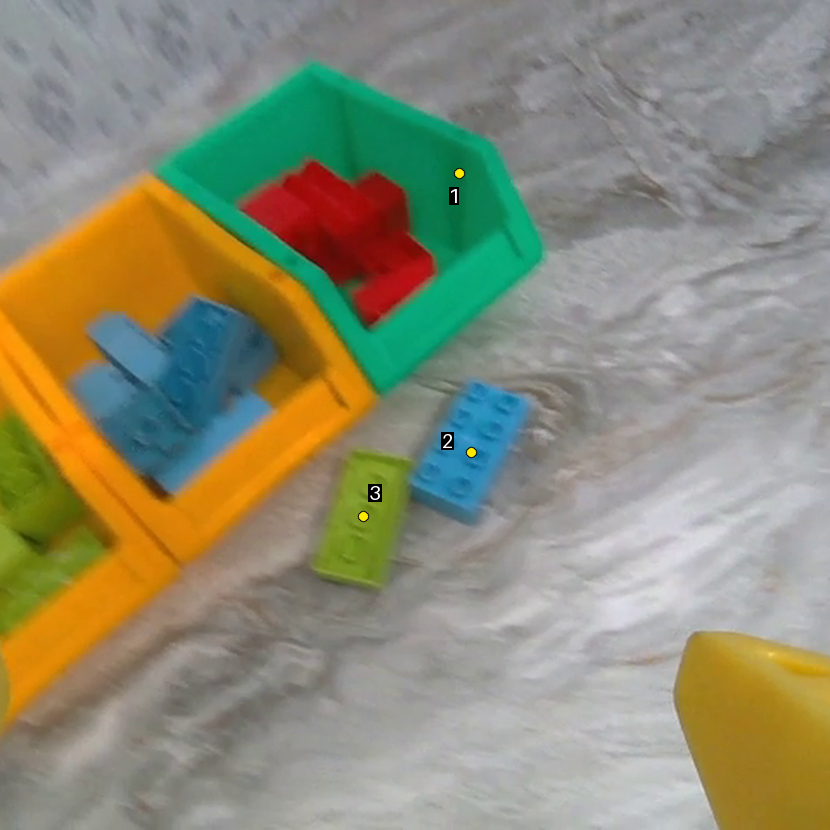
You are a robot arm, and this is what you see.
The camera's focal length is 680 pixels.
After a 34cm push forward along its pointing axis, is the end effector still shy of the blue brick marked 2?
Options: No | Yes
No

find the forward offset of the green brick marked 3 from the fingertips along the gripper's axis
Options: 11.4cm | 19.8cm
19.8cm

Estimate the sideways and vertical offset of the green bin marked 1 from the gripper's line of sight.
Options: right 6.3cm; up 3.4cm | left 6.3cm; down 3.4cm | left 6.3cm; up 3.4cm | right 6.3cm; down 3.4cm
right 6.3cm; up 3.4cm

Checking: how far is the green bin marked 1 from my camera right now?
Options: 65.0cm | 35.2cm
35.2cm

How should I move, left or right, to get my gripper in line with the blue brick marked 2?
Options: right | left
right

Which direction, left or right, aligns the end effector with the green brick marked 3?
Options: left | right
right

